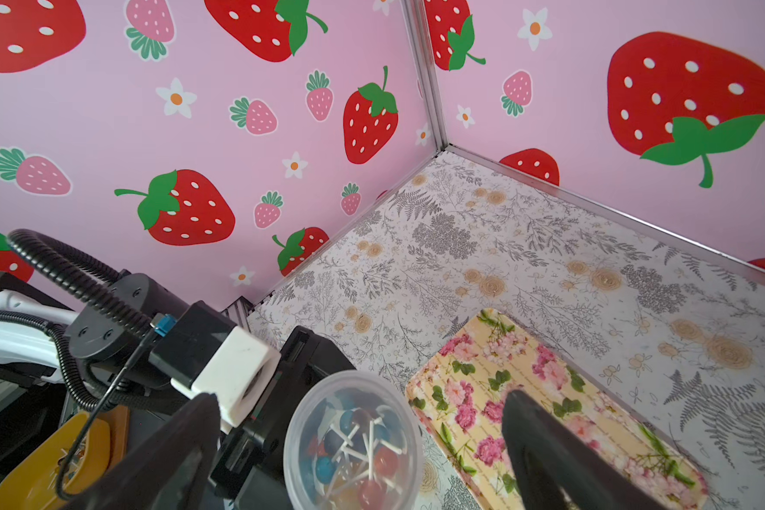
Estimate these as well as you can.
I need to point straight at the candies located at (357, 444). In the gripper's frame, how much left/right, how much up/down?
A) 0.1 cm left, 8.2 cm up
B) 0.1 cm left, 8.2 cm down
B) 0.1 cm left, 8.2 cm down
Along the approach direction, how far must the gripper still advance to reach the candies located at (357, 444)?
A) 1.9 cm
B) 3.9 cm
B) 3.9 cm
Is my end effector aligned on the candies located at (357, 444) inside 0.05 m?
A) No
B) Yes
A) No
